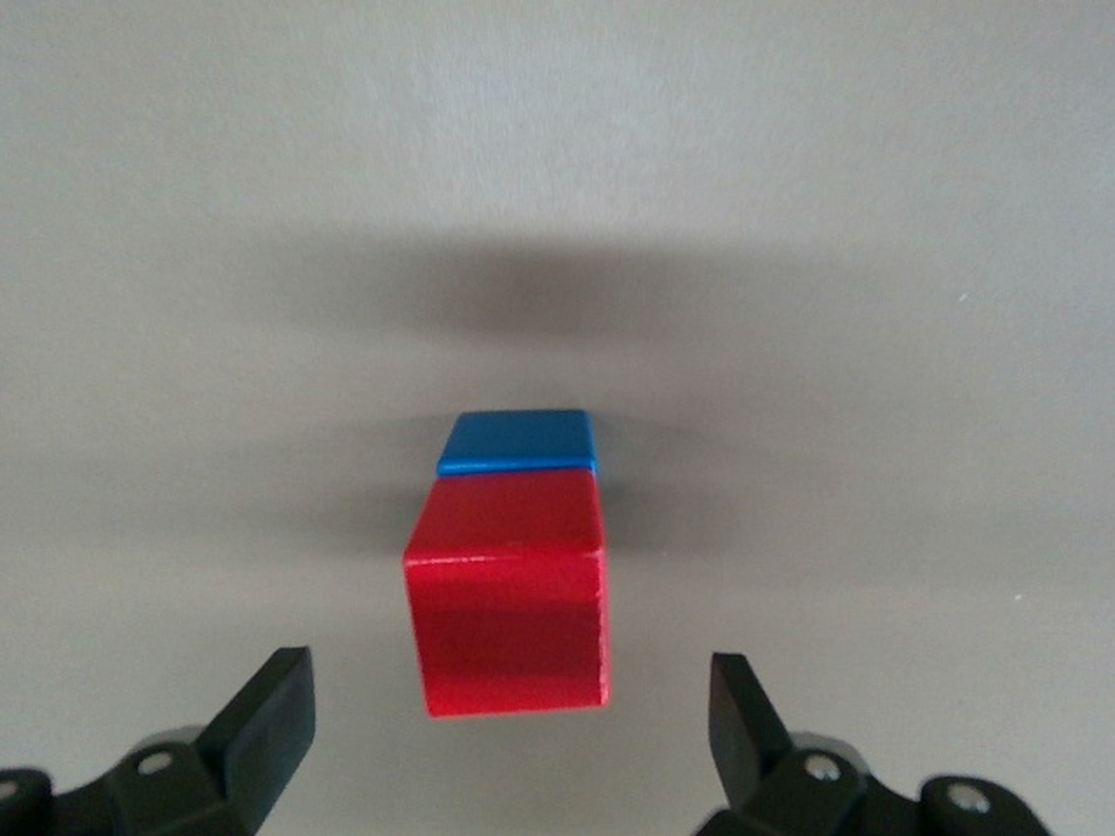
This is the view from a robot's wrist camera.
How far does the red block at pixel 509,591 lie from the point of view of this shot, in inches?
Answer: That's 6.4 in.
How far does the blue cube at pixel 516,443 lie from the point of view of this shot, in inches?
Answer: That's 8.6 in.
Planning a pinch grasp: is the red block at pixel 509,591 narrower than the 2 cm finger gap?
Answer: No
